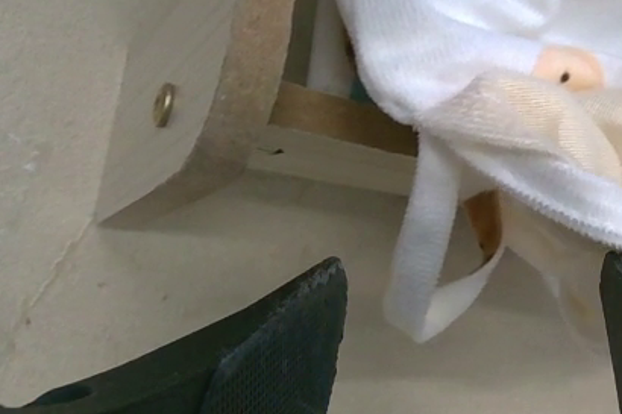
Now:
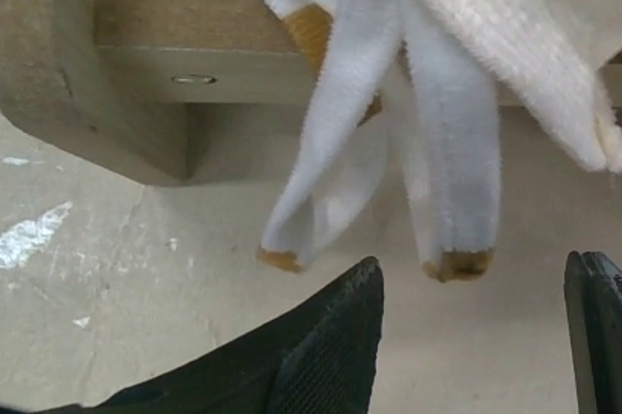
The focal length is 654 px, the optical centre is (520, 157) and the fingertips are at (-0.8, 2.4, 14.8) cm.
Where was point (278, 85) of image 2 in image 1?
[324, 165]
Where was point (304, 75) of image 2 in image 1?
[362, 163]
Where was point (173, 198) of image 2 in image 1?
[112, 239]
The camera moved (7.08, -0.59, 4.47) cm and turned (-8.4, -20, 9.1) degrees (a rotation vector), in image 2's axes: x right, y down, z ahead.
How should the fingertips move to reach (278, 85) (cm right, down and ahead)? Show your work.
Same point in image 1: (324, 165)
Lens distortion: small
Corrected for the turn = (324, 165) rotated by (8.4, 20, -9.1) degrees = (553, 82)
Parallax in x = 553 − 278 = 275 px
Pixels from centre = 553 − 520 = 33 px
Depth = (focal length × move right − pixels from centre × move ahead) ÷ parallax = (654 × 7.08 − 33 × 4.47) ÷ 275 = (4630.32 − 147.51) ÷ 275 = 4482.81 ÷ 275 = 16.3 cm
Right of the camera = (x − centre x) × depth ÷ focal length = (278 − 520) × 16.3 ÷ 654 = -6.0 cm
Down from the camera = (y − centre y) × depth ÷ focal length = (85 − 157) × 16.3 ÷ 654 = -1.8 cm
Offset = (right, down, depth) − fingertips = (-6.0, -1.8, 16.3) − (-0.8, 2.4, 14.8) = (-5.2, -4.2, 1.5) cm
Would closing now pinch that exact spot? no
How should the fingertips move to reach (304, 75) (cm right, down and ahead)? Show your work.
Same point in image 1: (362, 163)
Lens distortion: small
Corrected for the turn = (362, 163) rotated by (8.4, 20, -9.1) degrees = (588, 73)
Parallax in x = 588 − 304 = 284 px
Pixels from centre = 588 − 520 = 68 px
Depth = (focal length × move right − pixels from centre × move ahead) ÷ parallax = (654 × 7.08 − 68 × 4.47) ÷ 284 = (4630.32 − 303.96) ÷ 284 = 4326.36 ÷ 284 = 15.2 cm
Right of the camera = (x − centre x) × depth ÷ focal length = (304 − 520) × 15.2 ÷ 654 = -5.0 cm
Down from the camera = (y − centre y) × depth ÷ focal length = (75 − 157) × 15.2 ÷ 654 = -1.9 cm
Offset = (right, down, depth) − fingertips = (-5.0, -1.9, 15.2) − (-0.8, 2.4, 14.8) = (-4.2, -4.3, 0.4) cm
Would closing now pinch that exact spot? no
